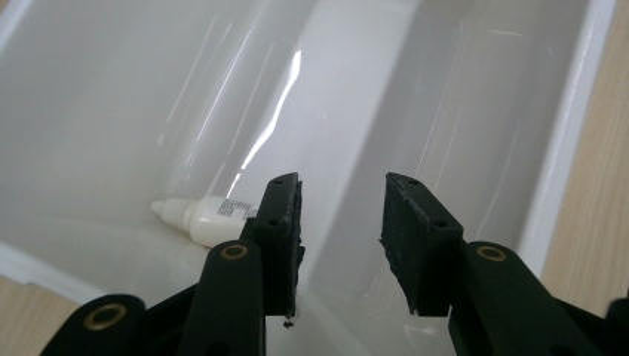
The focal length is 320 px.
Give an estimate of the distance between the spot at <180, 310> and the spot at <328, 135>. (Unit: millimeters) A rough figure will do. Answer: 173 millimeters
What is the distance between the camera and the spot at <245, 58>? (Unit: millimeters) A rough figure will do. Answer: 239 millimeters
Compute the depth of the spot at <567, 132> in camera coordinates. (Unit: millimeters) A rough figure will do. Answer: 89 millimeters
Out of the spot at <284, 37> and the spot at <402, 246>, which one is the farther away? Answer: The spot at <284, 37>
